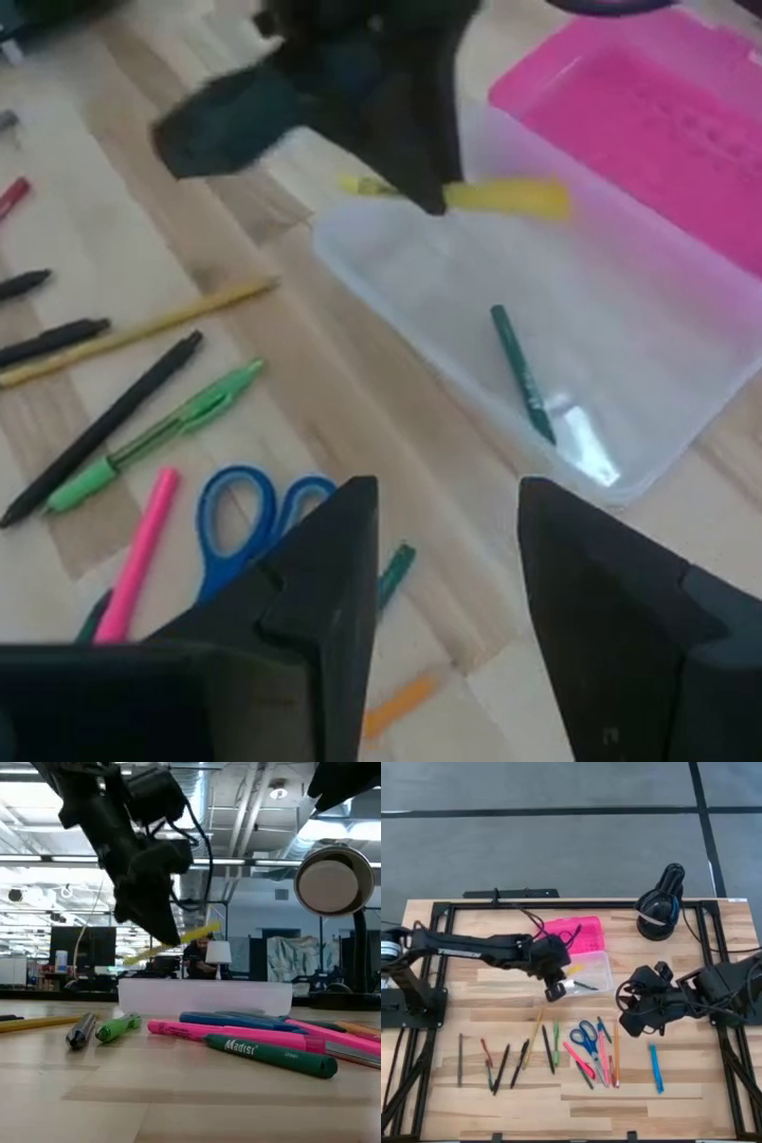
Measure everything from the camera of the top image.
**Lateral shift needed to align the end effector with the supply box at x=639, y=360?**
right 12.0 cm

